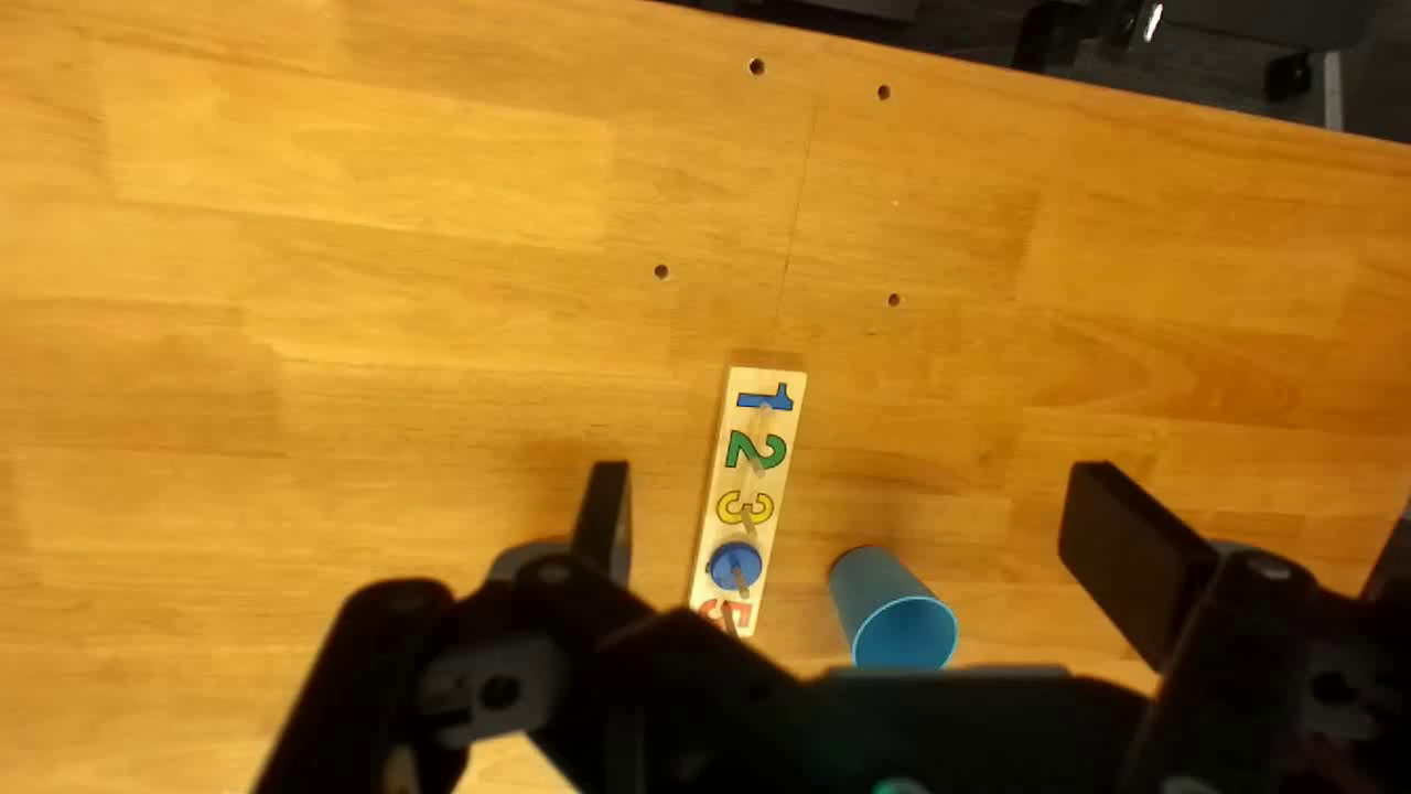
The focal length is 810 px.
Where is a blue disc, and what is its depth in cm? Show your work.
Pixel: (732, 559)
Endpoints: (706, 566), (762, 566)
Apparent size = 762 - 706 = 56 px
Real size ~ 4.0 cm
Distance = focal length * real size / apparent size = 810 * 4.0 / 56 = 57.9 cm
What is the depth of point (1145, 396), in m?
0.606
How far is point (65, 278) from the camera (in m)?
0.460
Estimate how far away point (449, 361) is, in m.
0.512
